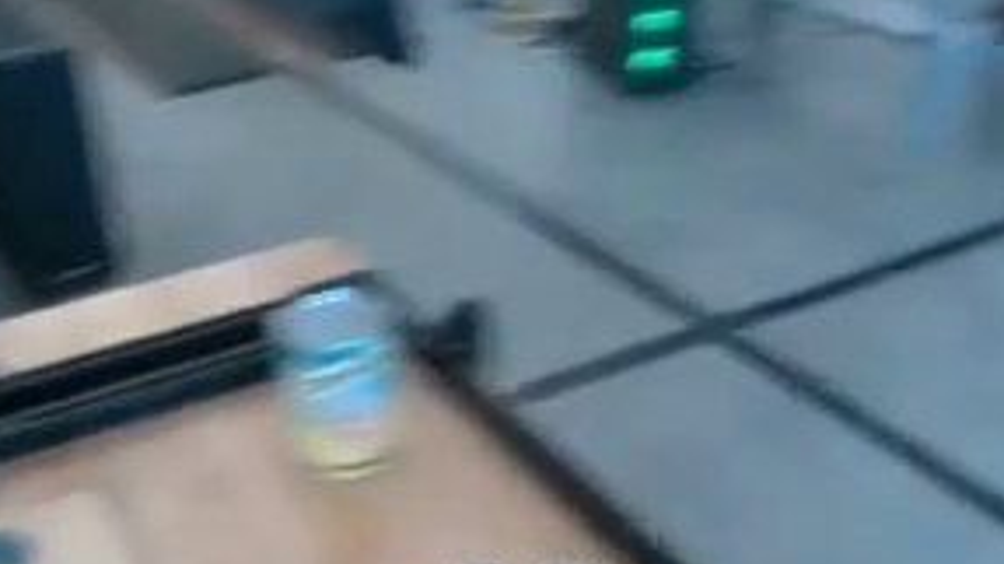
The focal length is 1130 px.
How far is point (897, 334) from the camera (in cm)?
254.0
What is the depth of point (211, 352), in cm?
83.6
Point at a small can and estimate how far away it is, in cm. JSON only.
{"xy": [330, 327], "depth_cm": 67.6}
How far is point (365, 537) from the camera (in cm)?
66.9
